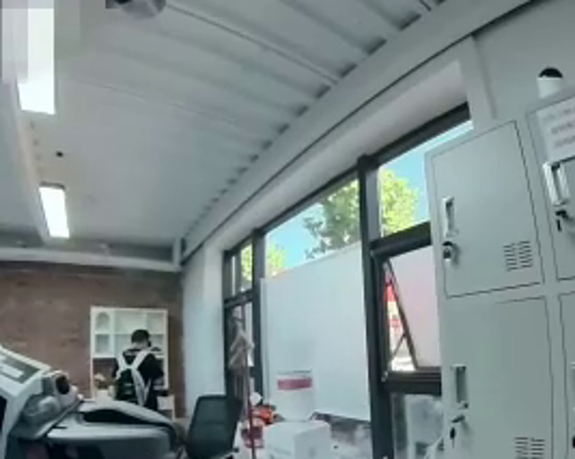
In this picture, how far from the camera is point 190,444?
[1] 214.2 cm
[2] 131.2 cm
[1]
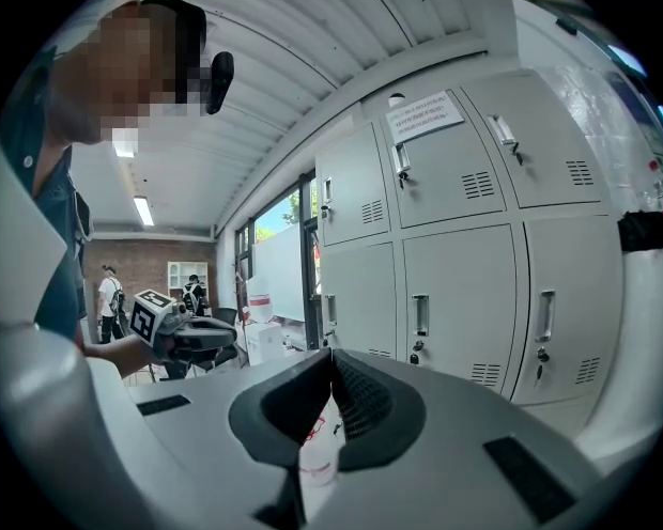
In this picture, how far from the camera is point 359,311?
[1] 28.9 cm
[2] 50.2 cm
[2]
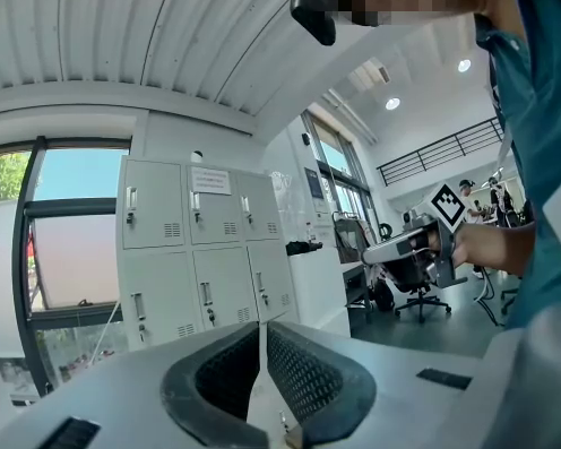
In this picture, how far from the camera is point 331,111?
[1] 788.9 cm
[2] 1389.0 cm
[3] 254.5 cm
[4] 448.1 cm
[4]
